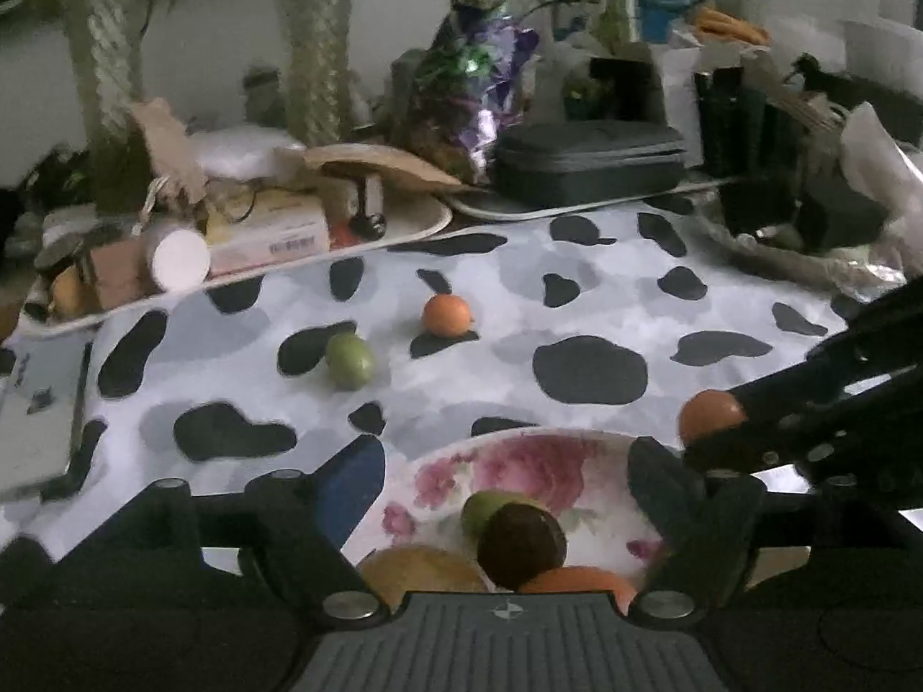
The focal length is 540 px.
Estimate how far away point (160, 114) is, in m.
0.407
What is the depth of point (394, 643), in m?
0.053
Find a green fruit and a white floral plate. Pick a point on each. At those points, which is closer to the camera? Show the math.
Green fruit: at (349, 355), depth ≈ 30.6 cm
White floral plate: at (577, 472), depth ≈ 24.3 cm
Compare the depths: 24.3 < 30.6
Closer to the camera: white floral plate
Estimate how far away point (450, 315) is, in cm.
35.2
